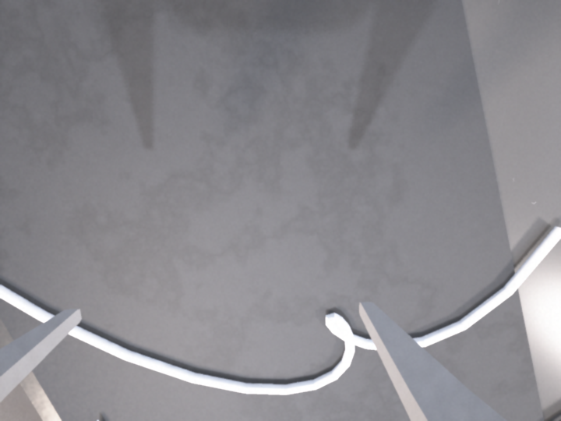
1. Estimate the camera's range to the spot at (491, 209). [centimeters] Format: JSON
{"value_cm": 19.4}
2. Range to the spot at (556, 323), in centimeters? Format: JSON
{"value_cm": 21.3}
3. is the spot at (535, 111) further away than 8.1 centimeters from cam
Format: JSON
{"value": true}
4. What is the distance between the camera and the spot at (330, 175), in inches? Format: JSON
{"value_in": 7.4}
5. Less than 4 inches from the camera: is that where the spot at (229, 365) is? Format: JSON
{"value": false}
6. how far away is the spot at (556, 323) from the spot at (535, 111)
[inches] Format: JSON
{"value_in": 5.5}
